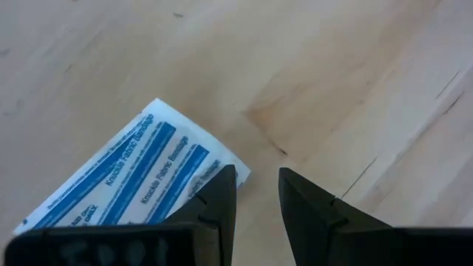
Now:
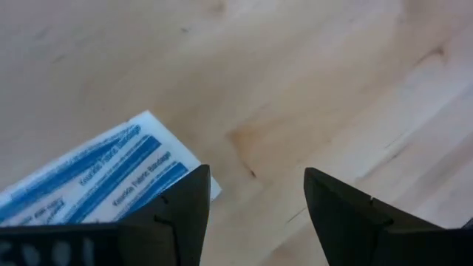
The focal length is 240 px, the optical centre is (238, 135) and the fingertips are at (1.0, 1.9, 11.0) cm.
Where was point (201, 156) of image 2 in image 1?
[222, 137]
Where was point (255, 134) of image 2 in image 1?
[274, 107]
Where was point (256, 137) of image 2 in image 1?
[276, 110]
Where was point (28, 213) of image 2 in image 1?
[66, 222]
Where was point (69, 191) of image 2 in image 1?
[98, 194]
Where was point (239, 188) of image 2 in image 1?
[270, 168]
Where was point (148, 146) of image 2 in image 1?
[165, 133]
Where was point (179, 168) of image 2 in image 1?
[200, 152]
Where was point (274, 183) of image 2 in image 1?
[309, 159]
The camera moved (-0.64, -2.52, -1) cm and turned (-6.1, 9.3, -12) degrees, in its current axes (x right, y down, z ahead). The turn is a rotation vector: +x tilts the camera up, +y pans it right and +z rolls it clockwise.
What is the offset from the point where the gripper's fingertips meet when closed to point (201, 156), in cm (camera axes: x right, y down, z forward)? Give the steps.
Match in image 1: (222, 137)
Lens distortion: small
Without the rotation = (222, 137) rotated by (6.1, -9.3, 12) degrees = (185, 104)
Parallax in y = 104 − 156 = -52 px
Pixels from centre = 104 − 135 = -31 px
Depth = (focal length × move down − pixels from centre × move ahead) / parallax = (240 × (-2.52) − (-31) × (-1)) / (-52) = (-604.8 − 31) / (-52) = -635.8 / (-52) = 12.2 cm
Right of the camera = (x − centre x) × depth / focal length = (201 − 238) × 12.2 / 240 = -1.9 cm
Down from the camera = (y − centre y) × depth / focal length = (156 − 135) × 12.2 / 240 = 1.1 cm
Offset = (right, down, depth) − fingertips = (-1.9, 1.1, 12.2) − (1.0, 1.9, 11.0) = (-2.9, -0.8, 1.2) cm
Would closing now pinch that exact spot? maybe
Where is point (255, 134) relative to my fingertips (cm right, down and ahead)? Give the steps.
Match in image 1: (274, 107)
Lens distortion: small
Without the rotation = (274, 107) rotated by (6.1, -9.3, 12) degrees = (243, 85)
Parallax in y = 85 − 134 = -49 px
Pixels from centre = 85 − 135 = -50 px
Depth = (focal length × move down − pixels from centre × move ahead) / parallax = (240 × (-2.52) − (-50) × (-1)) / (-49) = (-604.8 − 50) / (-49) = -654.8 / (-49) = 13.4 cm
Right of the camera = (x − centre x) × depth / focal length = (255 − 238) × 13.4 / 240 = 0.9 cm
Down from the camera = (y − centre y) × depth / focal length = (134 − 135) × 13.4 / 240 = -0.1 cm
Offset = (right, down, depth) − fingertips = (0.9, -0.1, 13.4) − (1.0, 1.9, 11.0) = (-0.1, -2.0, 2.4) cm
Would closing now pinch that exact spot? no
